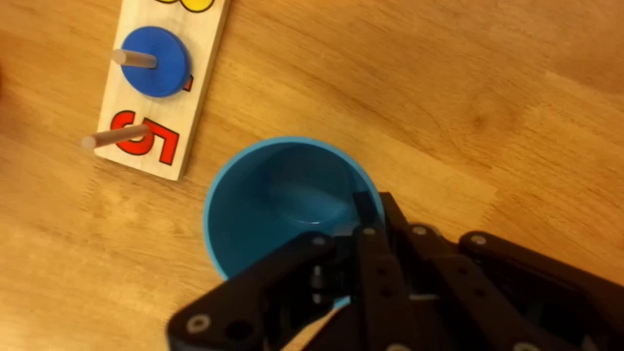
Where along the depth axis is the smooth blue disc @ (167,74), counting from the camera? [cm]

20.5

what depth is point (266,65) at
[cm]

22.0

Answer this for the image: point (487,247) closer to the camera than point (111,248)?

yep

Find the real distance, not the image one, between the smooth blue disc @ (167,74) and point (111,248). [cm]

13.4

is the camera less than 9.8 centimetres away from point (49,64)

nope

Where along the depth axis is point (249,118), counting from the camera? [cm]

22.8

